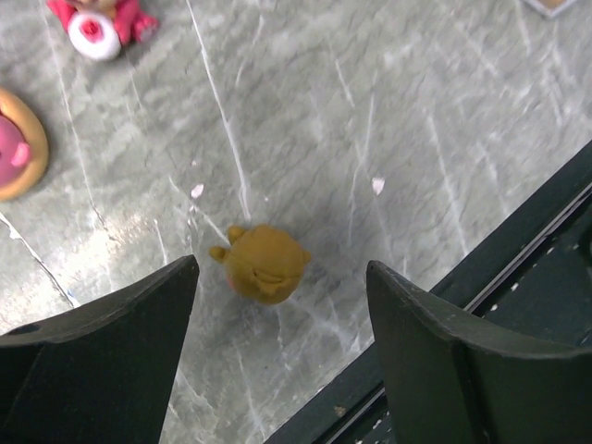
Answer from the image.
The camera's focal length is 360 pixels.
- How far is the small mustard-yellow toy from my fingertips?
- around 9 millimeters
